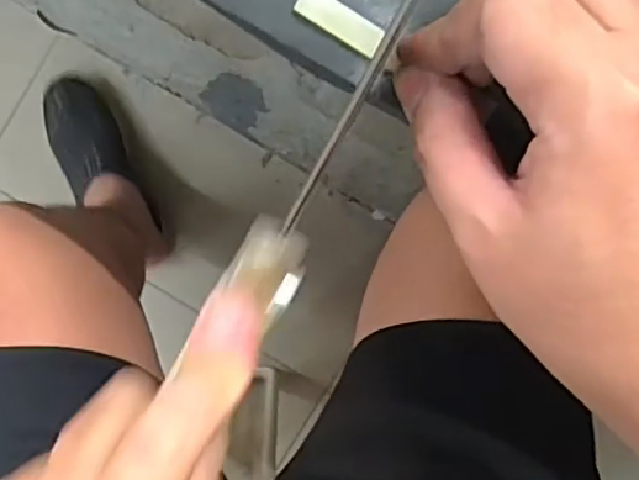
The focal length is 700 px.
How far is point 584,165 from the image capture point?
0.193m

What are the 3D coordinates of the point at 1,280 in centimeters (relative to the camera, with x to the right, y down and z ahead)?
(-20.4, 2.7, 43.1)

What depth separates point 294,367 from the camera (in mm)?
1021

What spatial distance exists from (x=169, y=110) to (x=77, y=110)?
132 mm

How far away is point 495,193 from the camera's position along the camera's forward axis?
22.0cm

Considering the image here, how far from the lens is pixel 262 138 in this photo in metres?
1.010

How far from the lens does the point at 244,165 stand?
1022 mm

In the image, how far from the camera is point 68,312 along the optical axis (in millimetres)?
437

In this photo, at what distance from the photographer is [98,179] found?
905mm

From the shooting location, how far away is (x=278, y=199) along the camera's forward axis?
1.016m

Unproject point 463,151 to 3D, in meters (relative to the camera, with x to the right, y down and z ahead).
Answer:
(0.045, -0.027, 0.230)

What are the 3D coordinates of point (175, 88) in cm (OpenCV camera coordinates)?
(-20.9, -21.2, 100.4)

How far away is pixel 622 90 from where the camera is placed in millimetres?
189
